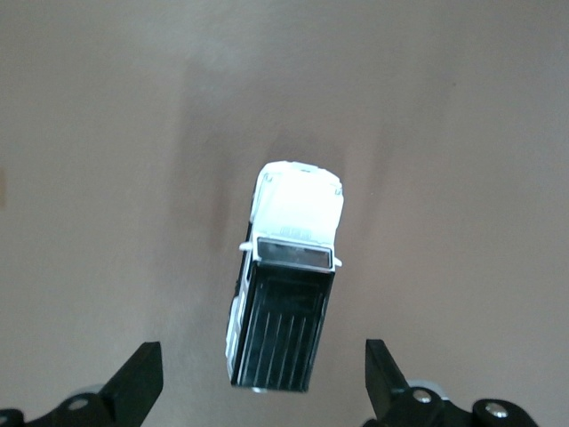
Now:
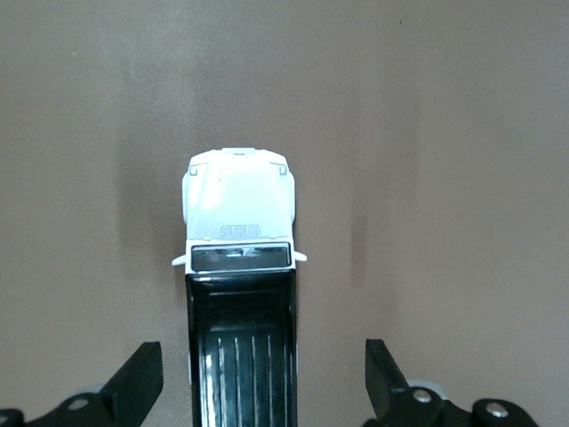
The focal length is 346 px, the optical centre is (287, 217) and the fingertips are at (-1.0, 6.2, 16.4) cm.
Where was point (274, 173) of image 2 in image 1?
[330, 192]
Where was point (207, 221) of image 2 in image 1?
[272, 220]
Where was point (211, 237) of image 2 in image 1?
[272, 232]
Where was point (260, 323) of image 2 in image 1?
[301, 308]
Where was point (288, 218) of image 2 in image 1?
[334, 229]
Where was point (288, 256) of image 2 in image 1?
[330, 260]
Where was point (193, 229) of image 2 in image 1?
[260, 223]
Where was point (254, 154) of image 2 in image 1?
[317, 172]
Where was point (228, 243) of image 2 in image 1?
[285, 240]
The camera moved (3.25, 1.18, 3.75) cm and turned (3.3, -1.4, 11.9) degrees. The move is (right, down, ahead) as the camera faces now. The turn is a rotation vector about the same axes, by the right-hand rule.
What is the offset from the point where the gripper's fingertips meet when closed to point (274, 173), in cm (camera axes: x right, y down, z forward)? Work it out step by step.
Match in image 1: (330, 192)
Lens distortion: small
Without the rotation = (330, 192) rotated by (-3.3, 1.4, -11.9) degrees = (334, 203)
Parallax in x = 334 − 274 = 60 px
Pixels from centre = 334 − 287 = 47 px
Depth = (focal length × move right − pixels from centre × move ahead) / parallax = (346 × 3.25 − 47 × 3.75) / 60 = (1124.5 − 176.25) / 60 = 948.25 / 60 = 15.8 cm
Right of the camera = (x − centre x) × depth / focal length = (274 − 287) × 15.8 / 346 = -0.6 cm
Down from the camera = (y − centre y) × depth / focal length = (173 − 217) × 15.8 / 346 = -2.0 cm
Offset = (right, down, depth) − fingertips = (-0.6, -2.0, 15.8) − (-1.0, 6.2, 16.4) = (0.4, -8.2, -0.6) cm
Between the fingers? no
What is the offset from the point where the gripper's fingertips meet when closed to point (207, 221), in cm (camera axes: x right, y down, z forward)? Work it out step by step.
Match in image 1: (272, 220)
Lens distortion: small
Without the rotation = (272, 220) rotated by (-3.3, 1.4, -11.9) degrees = (283, 242)
Parallax in x = 283 − 207 = 76 px
Pixels from centre = 283 − 287 = -4 px
Depth = (focal length × move right − pixels from centre × move ahead) / parallax = (346 × 3.25 − (-4) × 3.75) / 76 = (1124.5 − (-15)) / 76 = 1139.5 / 76 = 15.0 cm
Right of the camera = (x − centre x) × depth / focal length = (207 − 287) × 15.0 / 346 = -3.5 cm
Down from the camera = (y − centre y) × depth / focal length = (221 − 217) × 15.0 / 346 = 0.2 cm
Offset = (right, down, depth) − fingertips = (-3.5, 0.2, 15.0) − (-1.0, 6.2, 16.4) = (-2.5, -6.0, -1.4) cm
Between the fingers? no
